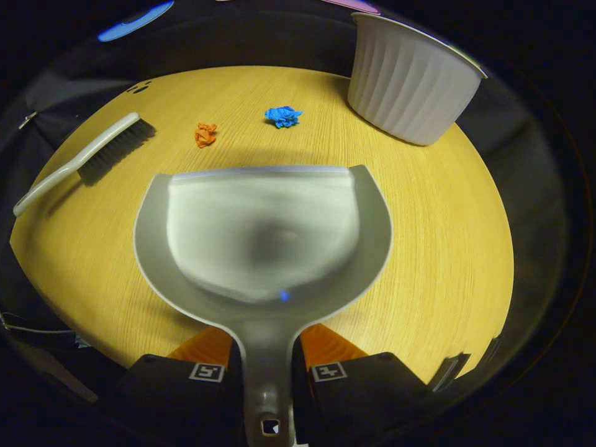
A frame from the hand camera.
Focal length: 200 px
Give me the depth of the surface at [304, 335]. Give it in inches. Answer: Approx. 4.1in.
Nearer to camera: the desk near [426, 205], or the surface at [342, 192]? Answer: The surface at [342, 192].
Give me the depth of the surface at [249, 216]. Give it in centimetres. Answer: Approx. 17.3cm.
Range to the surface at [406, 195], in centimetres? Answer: Approx. 22.2cm.
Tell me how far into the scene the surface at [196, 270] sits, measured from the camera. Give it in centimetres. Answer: Approx. 14.8cm.
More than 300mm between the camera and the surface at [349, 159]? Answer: No.
